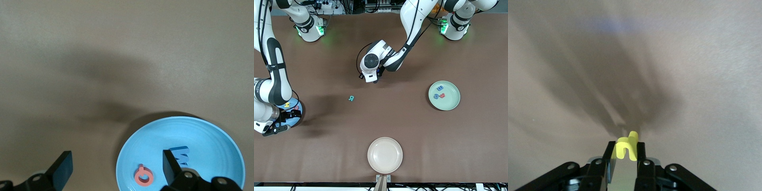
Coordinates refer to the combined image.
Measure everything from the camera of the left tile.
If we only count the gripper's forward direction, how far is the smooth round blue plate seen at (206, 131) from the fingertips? Around 73 mm forward.
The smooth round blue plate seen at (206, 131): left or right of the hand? Right, judging by the image.
